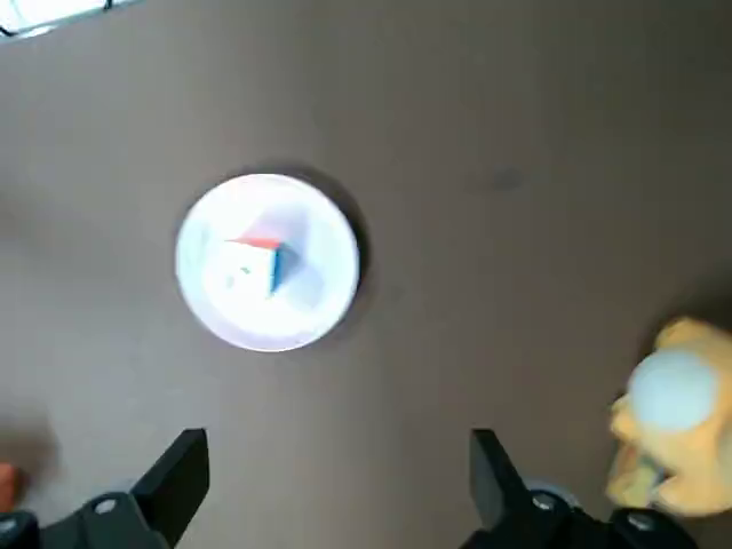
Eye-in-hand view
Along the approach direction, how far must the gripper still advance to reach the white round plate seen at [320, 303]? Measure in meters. 0.317 m
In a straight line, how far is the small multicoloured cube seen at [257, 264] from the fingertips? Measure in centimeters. 29.3 cm
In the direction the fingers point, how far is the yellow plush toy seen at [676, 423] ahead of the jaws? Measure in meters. 0.223 m
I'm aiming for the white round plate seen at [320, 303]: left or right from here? Left
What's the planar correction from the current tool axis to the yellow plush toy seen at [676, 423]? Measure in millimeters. 280 mm to the right and 102 mm down
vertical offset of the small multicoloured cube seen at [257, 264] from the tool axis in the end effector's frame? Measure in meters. 0.034 m up
